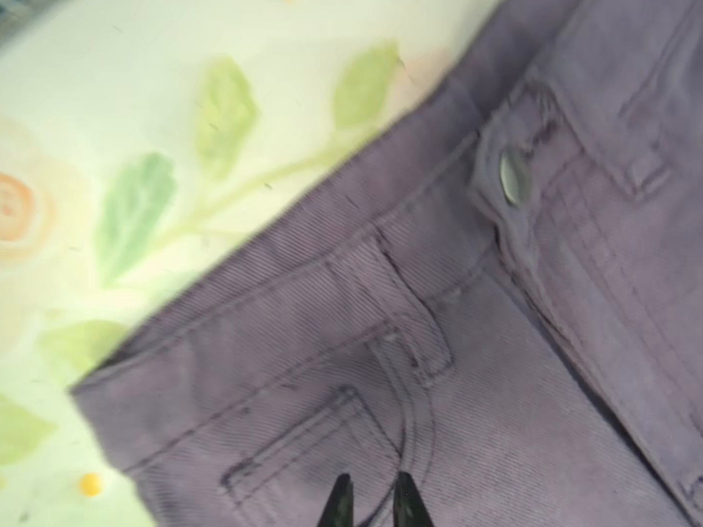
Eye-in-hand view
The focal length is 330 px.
depth reading for the surface at (256, 300) (mm) ... 118
the metal button at (514, 176)–the surface at (492, 45) distance (mm) ... 58
further back: the surface at (148, 136) or the metal button at (514, 176) ... surface at (148, 136)
dist the surface at (256, 300) to the surface at (181, 381) (mm) ... 35
